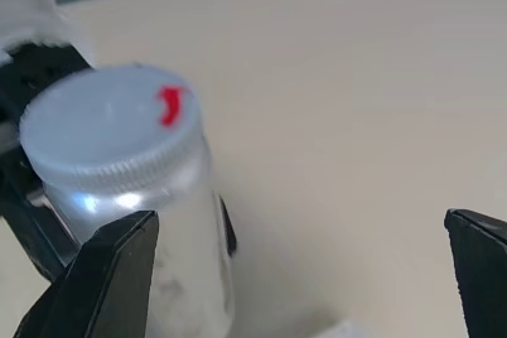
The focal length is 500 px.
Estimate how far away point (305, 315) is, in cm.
34.0
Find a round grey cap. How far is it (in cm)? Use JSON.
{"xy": [109, 130], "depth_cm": 13.7}
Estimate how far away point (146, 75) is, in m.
0.154
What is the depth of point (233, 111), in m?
0.513
